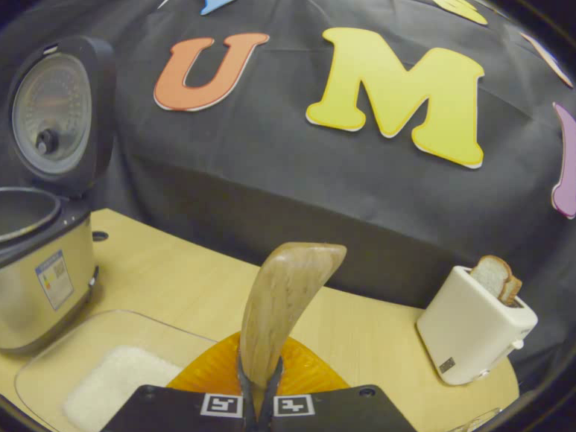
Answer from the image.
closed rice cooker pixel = no closed rice cooker visible
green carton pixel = not found
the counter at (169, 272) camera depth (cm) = 42
